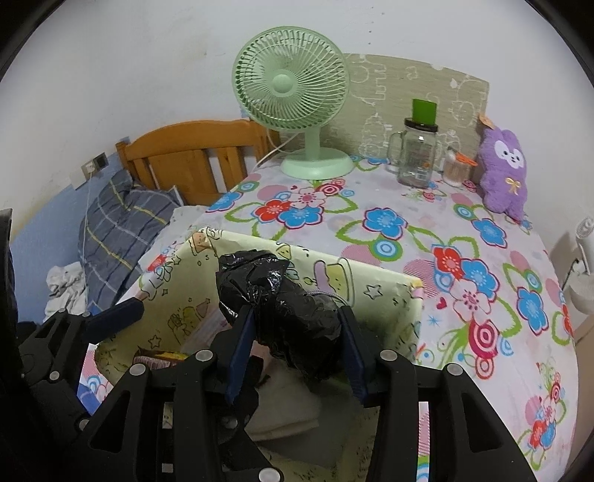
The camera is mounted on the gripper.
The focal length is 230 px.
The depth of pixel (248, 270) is 0.126 m.
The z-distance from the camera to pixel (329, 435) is 0.135 m.
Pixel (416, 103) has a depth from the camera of 0.316 m.
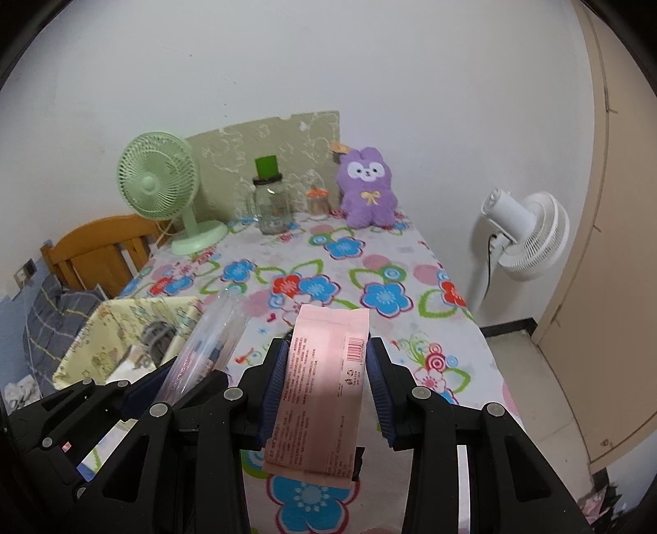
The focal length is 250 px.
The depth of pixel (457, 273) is 0.849 m.
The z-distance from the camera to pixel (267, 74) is 0.472 m.
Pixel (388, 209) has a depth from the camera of 0.563 m.
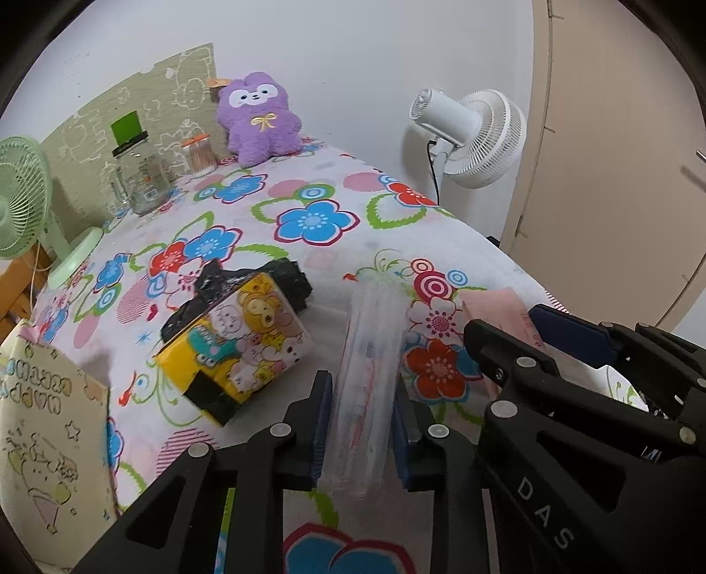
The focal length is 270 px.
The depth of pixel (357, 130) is 0.572 m.
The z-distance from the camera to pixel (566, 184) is 0.699 m.
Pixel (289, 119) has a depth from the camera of 0.381 m.
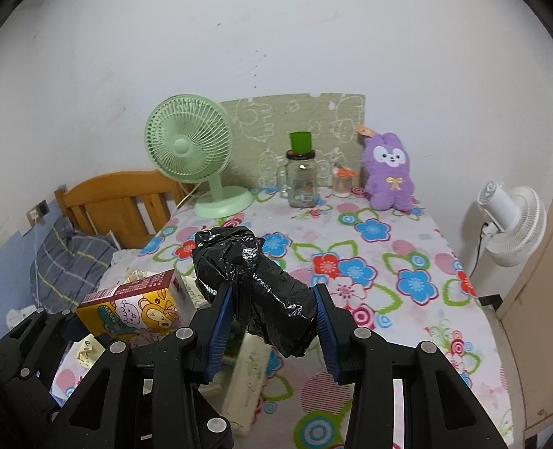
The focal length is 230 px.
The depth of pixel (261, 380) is 0.204 m.
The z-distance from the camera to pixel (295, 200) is 0.556 m.
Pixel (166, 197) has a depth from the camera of 0.772 m.
